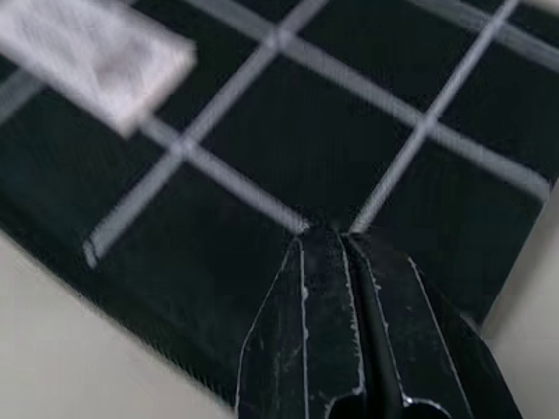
(1) What distance separates the surface at (476, 4) from the camera? Tell me briefly.
Solution: Looking through the camera, the surface at (476, 4) is about 0.137 m away.
(2) What distance separates the surface at (41, 25) from the camera? Tell me briefly.
Solution: Looking through the camera, the surface at (41, 25) is about 0.133 m away.
(3) What distance separates the surface at (370, 66) from the camera? Tell me briefly.
Solution: Looking through the camera, the surface at (370, 66) is about 0.128 m away.
(4) What distance separates the surface at (174, 228) from the camera? Tell me briefly.
Solution: Looking through the camera, the surface at (174, 228) is about 0.110 m away.
(5) What distance separates the surface at (537, 315) from the camera? Tell me briefly.
Solution: Looking through the camera, the surface at (537, 315) is about 0.120 m away.
